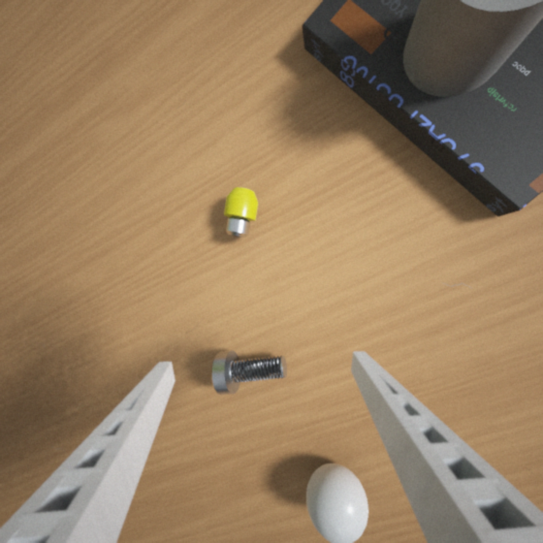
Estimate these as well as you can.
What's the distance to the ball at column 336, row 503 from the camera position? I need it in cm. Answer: 15.2
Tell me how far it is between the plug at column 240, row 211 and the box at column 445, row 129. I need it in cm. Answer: 13.5
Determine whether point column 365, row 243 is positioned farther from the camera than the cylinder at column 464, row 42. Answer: Yes.
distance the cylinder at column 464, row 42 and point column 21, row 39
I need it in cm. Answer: 38.0
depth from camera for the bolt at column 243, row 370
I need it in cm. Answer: 17.9
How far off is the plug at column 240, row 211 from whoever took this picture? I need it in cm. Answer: 17.6
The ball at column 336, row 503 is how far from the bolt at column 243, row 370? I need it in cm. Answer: 9.6
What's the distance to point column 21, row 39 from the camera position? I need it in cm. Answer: 24.7
